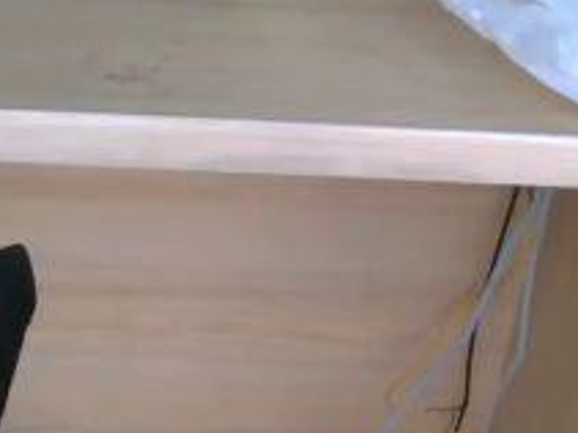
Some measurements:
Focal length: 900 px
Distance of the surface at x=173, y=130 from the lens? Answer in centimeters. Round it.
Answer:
About 28 centimeters.
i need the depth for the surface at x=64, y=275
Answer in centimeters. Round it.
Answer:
Its depth is about 83 centimeters.
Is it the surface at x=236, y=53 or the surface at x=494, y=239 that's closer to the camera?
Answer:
That's the surface at x=236, y=53.
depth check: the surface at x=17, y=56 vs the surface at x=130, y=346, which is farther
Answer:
That's the surface at x=130, y=346.
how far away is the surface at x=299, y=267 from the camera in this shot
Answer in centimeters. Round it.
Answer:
Roughly 82 centimeters from the viewpoint.
